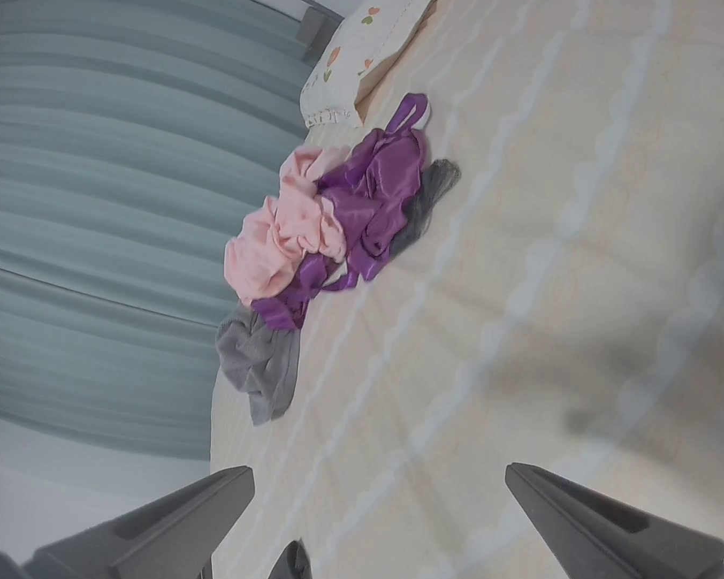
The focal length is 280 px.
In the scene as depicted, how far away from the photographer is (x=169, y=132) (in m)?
1.087

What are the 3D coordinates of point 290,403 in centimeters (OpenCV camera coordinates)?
(-10.3, 16.0, 36.8)

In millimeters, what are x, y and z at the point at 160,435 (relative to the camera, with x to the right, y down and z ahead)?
(-1724, 1157, 1822)

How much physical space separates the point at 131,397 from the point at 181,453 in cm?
82.4

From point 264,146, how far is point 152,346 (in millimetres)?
1364

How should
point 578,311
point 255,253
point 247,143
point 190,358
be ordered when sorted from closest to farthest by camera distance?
point 578,311, point 255,253, point 247,143, point 190,358

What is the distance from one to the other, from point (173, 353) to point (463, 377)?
1.963 meters

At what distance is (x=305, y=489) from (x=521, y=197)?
13.71 inches

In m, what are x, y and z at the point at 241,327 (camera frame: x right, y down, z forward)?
(-0.184, 0.053, 0.401)

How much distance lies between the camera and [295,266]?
14.38 inches

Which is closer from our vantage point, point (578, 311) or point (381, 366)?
point (578, 311)

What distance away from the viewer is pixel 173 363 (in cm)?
160.8

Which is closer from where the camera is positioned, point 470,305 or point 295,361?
point 470,305

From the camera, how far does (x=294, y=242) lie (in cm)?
33.2

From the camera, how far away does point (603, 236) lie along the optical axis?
0.106 metres

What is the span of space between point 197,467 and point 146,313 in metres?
1.680

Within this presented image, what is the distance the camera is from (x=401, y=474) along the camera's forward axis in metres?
0.163

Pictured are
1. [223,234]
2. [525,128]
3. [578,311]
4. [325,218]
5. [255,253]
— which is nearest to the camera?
[578,311]

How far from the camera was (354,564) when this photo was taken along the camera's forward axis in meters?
0.163

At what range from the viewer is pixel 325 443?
0.258m

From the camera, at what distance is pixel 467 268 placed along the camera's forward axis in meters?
0.177

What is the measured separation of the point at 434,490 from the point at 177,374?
206.0 cm

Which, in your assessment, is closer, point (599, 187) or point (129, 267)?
point (599, 187)
